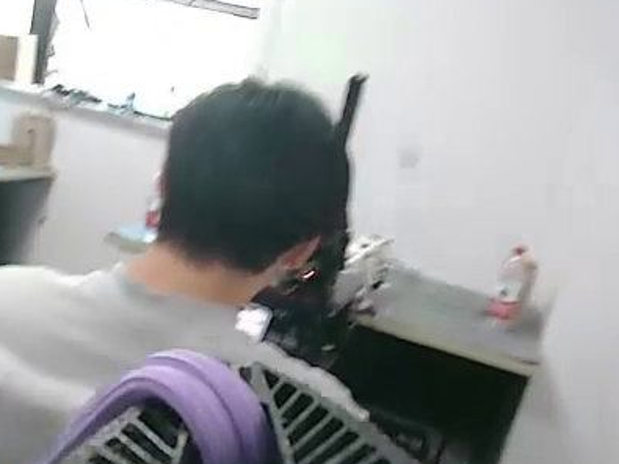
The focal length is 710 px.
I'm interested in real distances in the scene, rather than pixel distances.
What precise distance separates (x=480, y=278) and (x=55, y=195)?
4.347 ft

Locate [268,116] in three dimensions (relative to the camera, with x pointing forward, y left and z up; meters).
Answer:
(0.679, 0.039, 0.110)

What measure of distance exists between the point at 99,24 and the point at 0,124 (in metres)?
0.486

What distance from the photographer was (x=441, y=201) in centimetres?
199.0

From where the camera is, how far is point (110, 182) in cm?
219.9

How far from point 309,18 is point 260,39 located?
0.506 feet

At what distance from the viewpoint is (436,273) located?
2.013 meters

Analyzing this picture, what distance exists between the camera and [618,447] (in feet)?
5.657

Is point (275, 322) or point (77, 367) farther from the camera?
point (275, 322)

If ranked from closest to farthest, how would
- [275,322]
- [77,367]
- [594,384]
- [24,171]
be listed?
[77,367] < [275,322] < [594,384] < [24,171]

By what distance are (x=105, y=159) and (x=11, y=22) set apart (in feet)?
1.957

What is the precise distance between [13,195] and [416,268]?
1.299m

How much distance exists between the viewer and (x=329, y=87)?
6.702ft

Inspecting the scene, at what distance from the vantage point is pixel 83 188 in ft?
7.259

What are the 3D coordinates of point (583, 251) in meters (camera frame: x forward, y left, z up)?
(1.764, -0.671, -0.049)

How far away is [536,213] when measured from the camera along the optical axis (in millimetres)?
1913

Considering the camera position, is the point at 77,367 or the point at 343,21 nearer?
the point at 77,367

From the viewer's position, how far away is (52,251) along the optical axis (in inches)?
87.85

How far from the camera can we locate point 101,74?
2.274m

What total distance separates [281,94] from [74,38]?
1.806 m

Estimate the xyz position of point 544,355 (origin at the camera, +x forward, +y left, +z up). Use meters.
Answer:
(1.795, -0.589, -0.309)

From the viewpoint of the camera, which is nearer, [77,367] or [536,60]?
[77,367]

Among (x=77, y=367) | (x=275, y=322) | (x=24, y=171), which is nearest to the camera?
(x=77, y=367)
